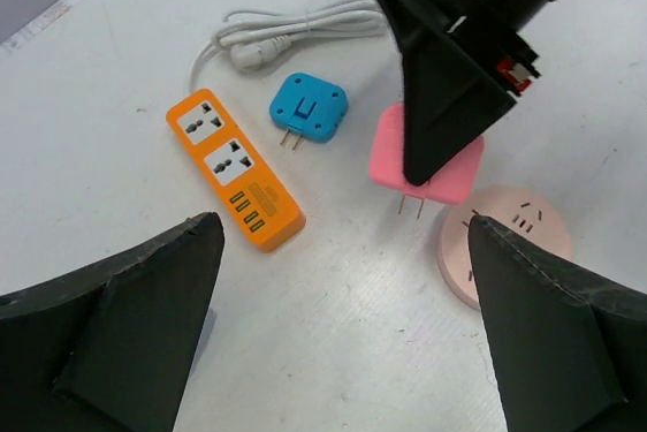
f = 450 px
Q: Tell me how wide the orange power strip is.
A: 48 mm
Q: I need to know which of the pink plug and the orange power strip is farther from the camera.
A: the orange power strip
